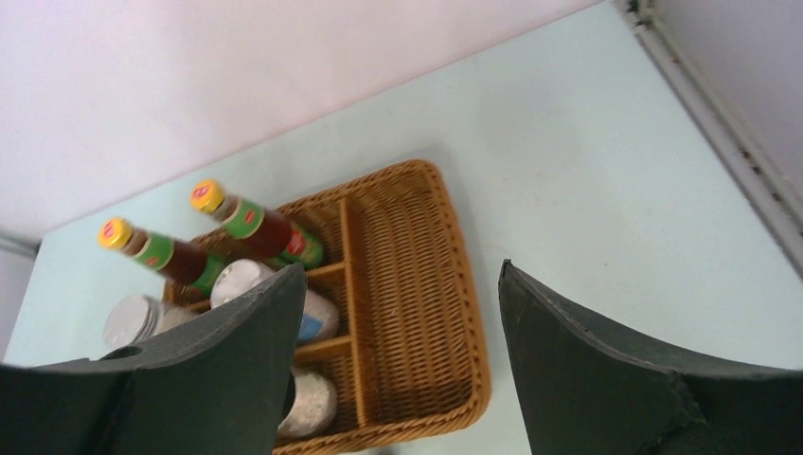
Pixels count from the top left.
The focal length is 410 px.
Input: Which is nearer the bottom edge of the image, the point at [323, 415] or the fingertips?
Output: The point at [323, 415].
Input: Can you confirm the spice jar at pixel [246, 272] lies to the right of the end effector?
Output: No.
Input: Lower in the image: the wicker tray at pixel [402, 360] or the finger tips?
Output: The wicker tray at pixel [402, 360].
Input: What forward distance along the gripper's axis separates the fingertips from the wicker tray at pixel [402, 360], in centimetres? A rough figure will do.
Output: 8 cm.
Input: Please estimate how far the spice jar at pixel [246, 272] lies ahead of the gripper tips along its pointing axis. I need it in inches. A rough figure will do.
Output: 5 in.
